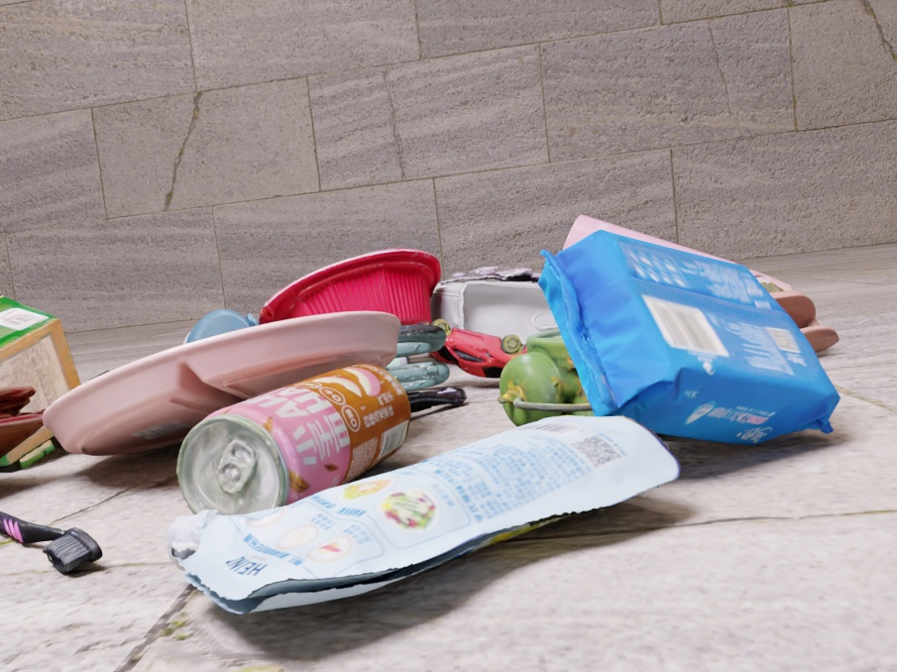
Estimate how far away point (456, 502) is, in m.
0.329
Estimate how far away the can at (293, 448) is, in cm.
45.4
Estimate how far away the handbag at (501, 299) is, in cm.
96.2
